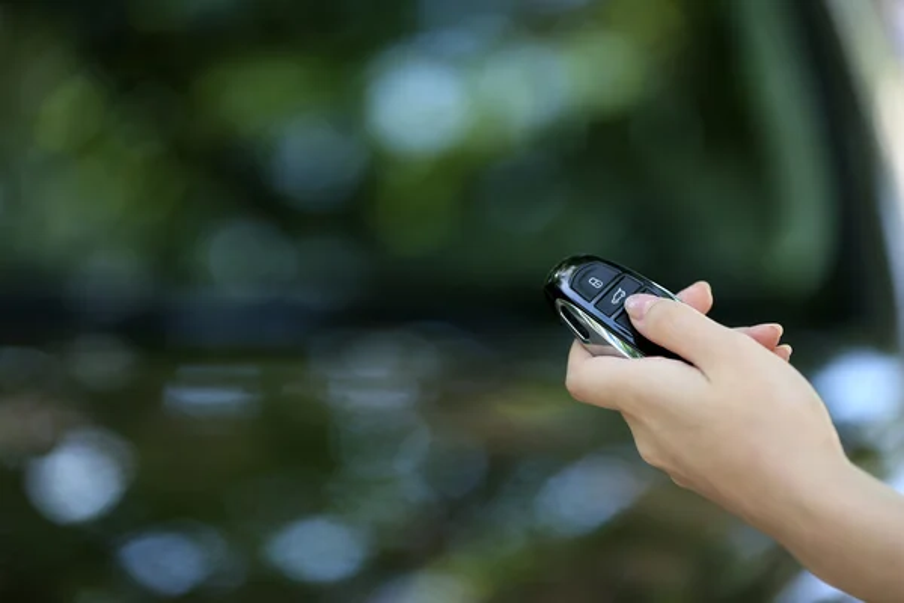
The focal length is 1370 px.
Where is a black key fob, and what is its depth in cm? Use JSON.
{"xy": [601, 305], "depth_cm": 44.6}
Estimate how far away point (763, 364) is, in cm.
39.4
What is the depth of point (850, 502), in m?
0.378
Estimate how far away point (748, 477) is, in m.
0.391
